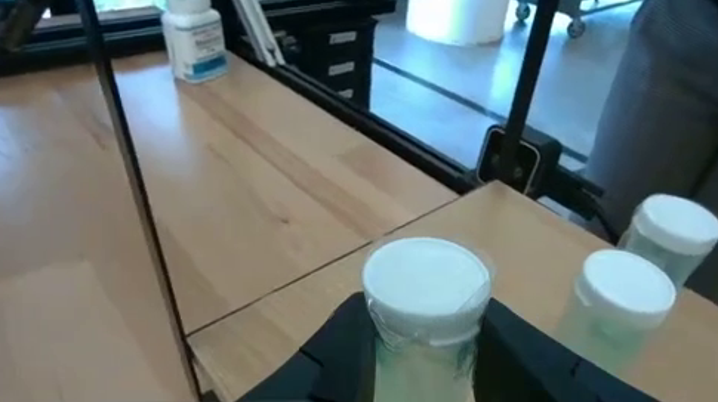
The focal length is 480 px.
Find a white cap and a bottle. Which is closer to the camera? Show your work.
White cap: at (427, 277), depth ≈ 9.7 cm
Bottle: at (193, 30), depth ≈ 45.2 cm
Compare the depths: 9.7 < 45.2
Closer: white cap
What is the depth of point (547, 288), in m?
0.226
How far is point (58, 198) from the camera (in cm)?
32.1
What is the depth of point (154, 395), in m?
0.216
